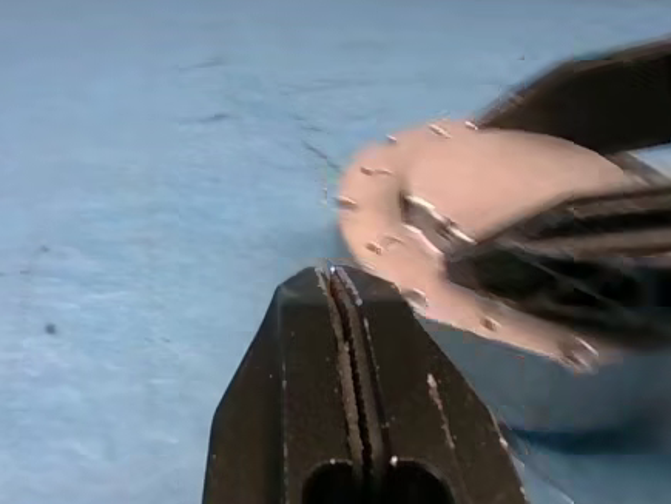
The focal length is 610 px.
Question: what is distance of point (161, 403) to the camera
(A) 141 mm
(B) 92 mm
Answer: A

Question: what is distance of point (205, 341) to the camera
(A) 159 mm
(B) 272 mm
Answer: A

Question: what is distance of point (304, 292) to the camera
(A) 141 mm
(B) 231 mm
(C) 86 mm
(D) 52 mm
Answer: C

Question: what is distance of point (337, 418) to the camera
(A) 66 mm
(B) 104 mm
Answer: A

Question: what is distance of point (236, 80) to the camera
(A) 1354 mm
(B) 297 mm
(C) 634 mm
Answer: B

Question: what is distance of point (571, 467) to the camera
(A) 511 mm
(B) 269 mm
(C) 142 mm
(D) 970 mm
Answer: C

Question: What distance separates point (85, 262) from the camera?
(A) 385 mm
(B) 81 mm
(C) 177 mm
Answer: C

